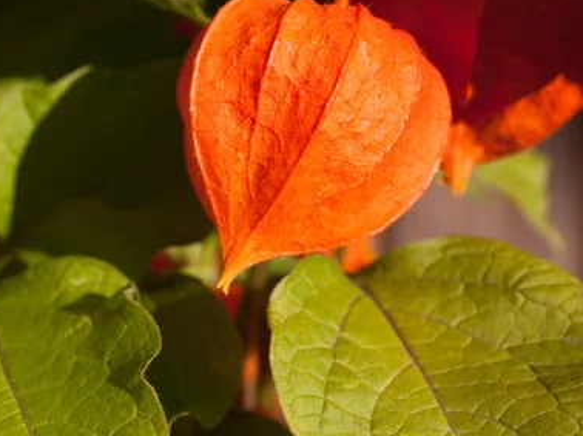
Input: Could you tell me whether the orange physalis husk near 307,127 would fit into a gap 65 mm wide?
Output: Yes.
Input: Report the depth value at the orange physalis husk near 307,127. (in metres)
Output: The orange physalis husk near 307,127 sits about 0.286 m away.
